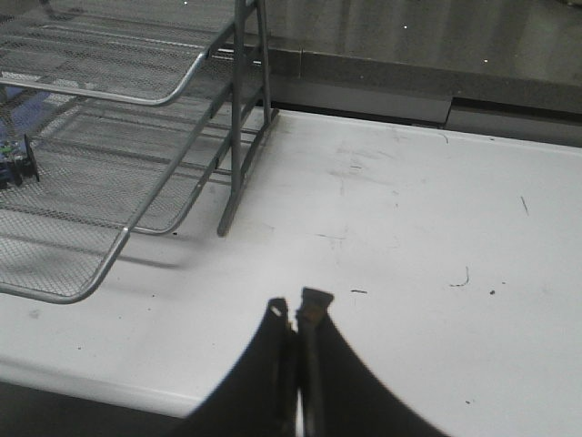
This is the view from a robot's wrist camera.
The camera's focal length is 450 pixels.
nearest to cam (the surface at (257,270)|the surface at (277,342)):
The surface at (277,342)
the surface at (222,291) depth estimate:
42 cm
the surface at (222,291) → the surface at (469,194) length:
33 cm
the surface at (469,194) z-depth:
55 cm
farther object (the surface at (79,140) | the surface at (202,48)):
The surface at (79,140)
